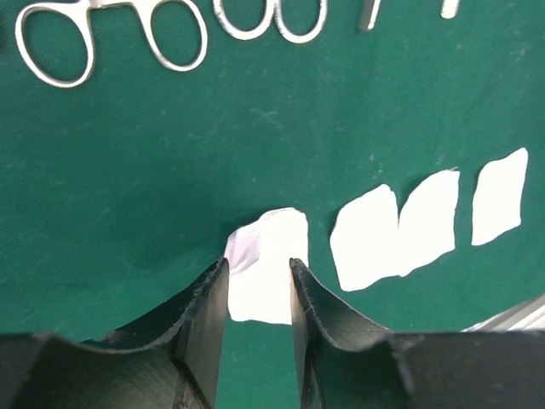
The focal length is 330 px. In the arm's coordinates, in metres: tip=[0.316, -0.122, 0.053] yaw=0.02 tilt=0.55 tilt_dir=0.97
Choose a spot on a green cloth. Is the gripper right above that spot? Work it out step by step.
Green cloth: at (133, 169)
Going straight down, the gripper lands at: (239, 226)
Offset right in the image: about -0.048 m
Offset up in the image: about 0.036 m
Image right, in the arm's axes = (cos(yaw), sin(yaw)) = (cos(0.02), sin(0.02)) = (1.000, 0.020)
Image up, in the arm's axes = (-sin(yaw), cos(yaw)) = (-0.020, 1.000)
Move = offset right * image right + offset up * image up = -0.048 * (1.000, 0.020) + 0.036 * (-0.020, 1.000) = (-0.049, 0.035) m
New position = tip + move = (0.316, -0.122) + (-0.049, 0.035) = (0.267, -0.087) m
Distance to move = sqrt((-0.049)^2 + 0.035^2) = 0.060 m
Lined up (within 0.02 m)? 0.060 >= 0.02, so no
